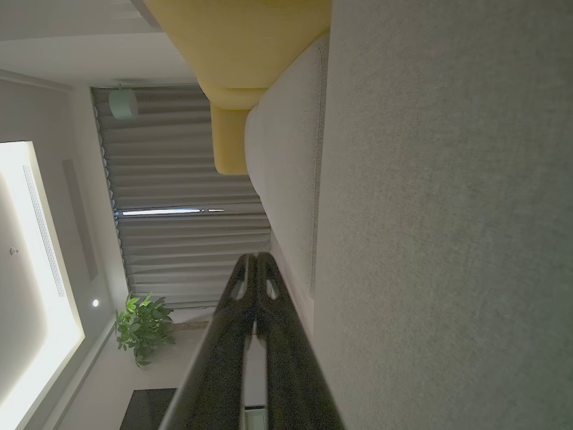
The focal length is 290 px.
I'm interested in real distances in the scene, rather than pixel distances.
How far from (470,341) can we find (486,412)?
0.108ft

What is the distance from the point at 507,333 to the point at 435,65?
0.141 meters

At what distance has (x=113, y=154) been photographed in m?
3.401

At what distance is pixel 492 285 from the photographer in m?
0.139

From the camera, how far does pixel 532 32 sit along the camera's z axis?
12.3cm

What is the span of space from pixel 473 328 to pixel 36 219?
3406 millimetres

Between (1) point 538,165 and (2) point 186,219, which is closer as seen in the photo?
(1) point 538,165

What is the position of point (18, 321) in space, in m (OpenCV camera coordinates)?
(-2.344, 0.926, 2.220)

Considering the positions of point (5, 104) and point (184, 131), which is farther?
point (184, 131)

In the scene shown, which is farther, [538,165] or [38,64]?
[38,64]

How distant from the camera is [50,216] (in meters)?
2.606

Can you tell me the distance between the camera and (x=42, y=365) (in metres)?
2.443

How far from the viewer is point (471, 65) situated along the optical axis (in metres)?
0.152

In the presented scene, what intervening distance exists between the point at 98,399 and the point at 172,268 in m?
1.738

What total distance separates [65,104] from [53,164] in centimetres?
73.6

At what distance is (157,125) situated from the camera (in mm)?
3410

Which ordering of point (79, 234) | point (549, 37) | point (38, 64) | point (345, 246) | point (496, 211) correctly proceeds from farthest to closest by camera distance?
point (79, 234) → point (38, 64) → point (345, 246) → point (496, 211) → point (549, 37)

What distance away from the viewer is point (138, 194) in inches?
140.43

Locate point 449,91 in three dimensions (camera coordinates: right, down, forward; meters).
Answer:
(0.084, -0.063, 0.166)

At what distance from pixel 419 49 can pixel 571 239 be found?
0.134m

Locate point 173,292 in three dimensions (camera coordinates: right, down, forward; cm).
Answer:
(-160.6, 110.3, 398.3)

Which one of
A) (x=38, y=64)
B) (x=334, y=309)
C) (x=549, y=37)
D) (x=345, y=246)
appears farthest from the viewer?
(x=38, y=64)

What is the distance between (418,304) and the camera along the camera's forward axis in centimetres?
18.6
